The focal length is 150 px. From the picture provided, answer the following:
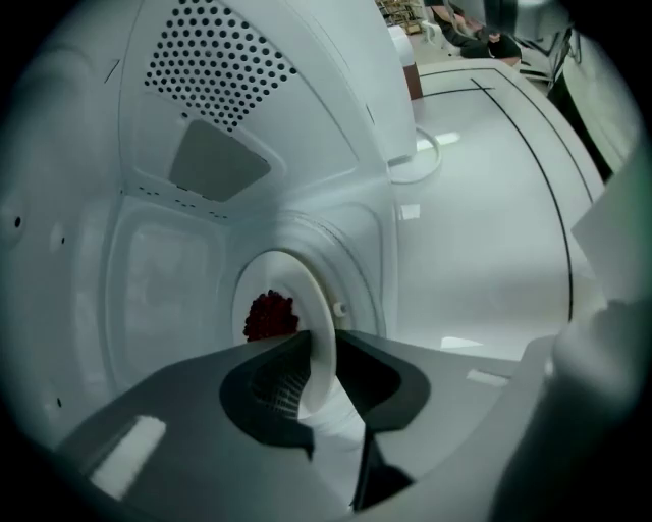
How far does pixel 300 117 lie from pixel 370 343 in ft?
0.457

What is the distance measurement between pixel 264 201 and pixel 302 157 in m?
0.067

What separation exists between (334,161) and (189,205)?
165mm

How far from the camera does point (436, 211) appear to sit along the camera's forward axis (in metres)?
0.132

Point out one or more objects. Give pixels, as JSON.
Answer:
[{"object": "white plate", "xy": [323, 350]}]

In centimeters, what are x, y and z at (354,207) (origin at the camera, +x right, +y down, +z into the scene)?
(2.3, -4.3, 12.5)

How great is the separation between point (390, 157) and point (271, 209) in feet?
0.443

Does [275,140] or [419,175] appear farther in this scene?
[419,175]

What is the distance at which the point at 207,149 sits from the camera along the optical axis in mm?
77

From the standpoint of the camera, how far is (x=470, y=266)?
110mm

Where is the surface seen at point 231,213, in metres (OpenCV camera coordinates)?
(-0.112, -0.054, 0.162)

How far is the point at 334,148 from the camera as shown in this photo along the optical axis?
8.9cm

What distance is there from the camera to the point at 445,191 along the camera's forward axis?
0.421 ft

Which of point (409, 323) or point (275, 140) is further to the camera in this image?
point (409, 323)

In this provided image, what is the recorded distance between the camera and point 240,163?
0.312 feet

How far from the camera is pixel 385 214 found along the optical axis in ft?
0.370

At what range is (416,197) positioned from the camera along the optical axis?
0.471 feet
